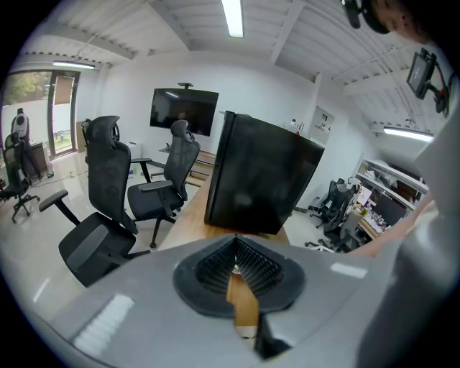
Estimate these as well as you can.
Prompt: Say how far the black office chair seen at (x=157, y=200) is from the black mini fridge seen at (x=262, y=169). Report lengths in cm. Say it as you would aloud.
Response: Ninety-two centimetres

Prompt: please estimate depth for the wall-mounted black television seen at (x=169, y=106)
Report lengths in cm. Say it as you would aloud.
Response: One hundred forty-three centimetres

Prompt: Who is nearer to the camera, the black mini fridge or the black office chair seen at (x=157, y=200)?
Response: The black mini fridge

